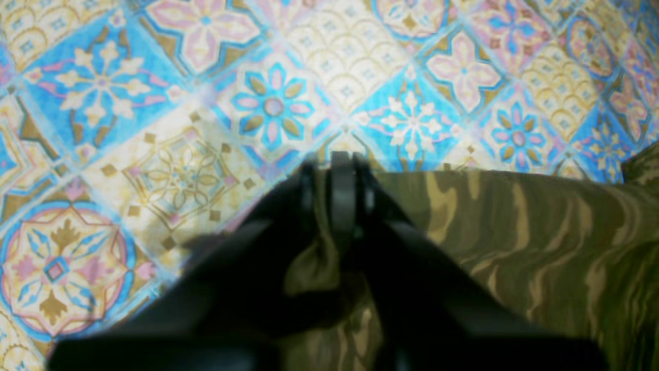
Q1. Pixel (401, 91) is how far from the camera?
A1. 26.2 cm or so.

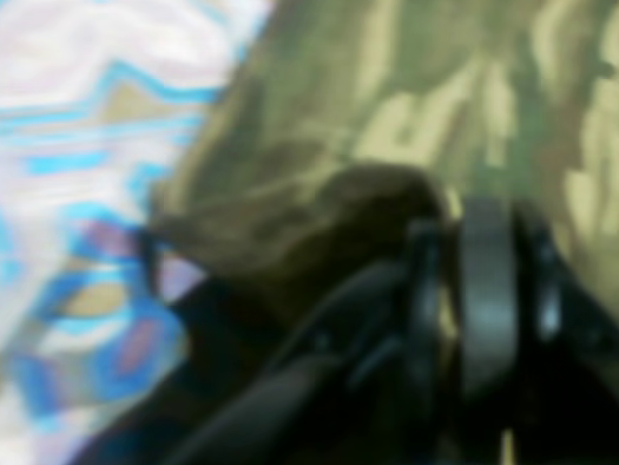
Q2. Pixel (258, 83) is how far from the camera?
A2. 22.7 cm or so.

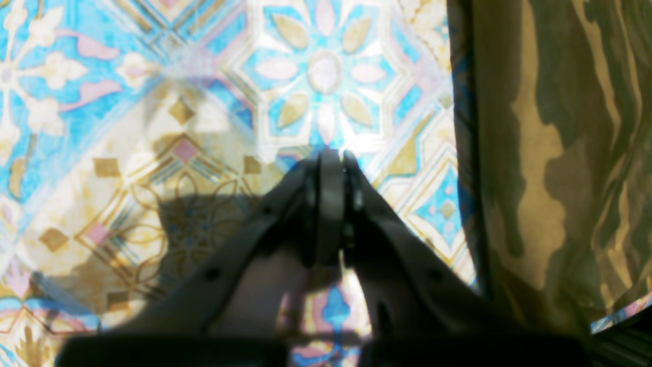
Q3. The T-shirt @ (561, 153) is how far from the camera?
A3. 11.9 cm or so.

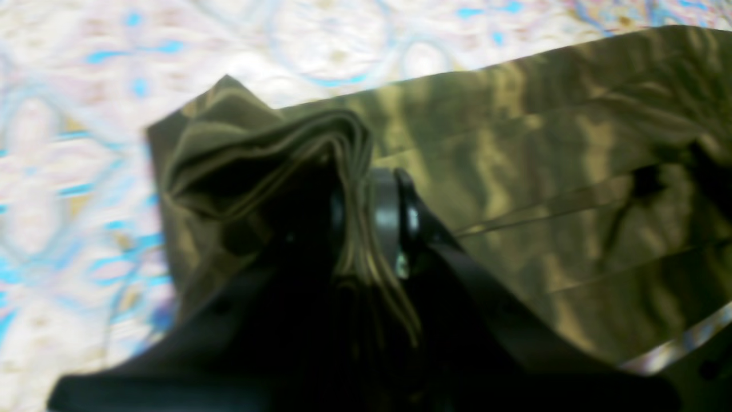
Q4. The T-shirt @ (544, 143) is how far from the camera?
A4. 23.0 cm or so.

